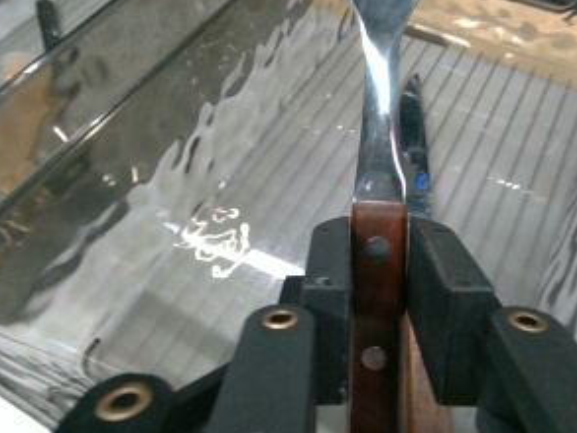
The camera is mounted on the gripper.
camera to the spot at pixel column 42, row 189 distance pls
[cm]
13.0
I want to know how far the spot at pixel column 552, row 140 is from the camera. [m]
0.203
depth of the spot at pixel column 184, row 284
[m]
0.188
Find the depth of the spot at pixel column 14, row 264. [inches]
5.3
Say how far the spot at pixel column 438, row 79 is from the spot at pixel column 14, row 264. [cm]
21.1
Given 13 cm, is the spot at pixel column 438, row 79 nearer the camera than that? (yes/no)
no
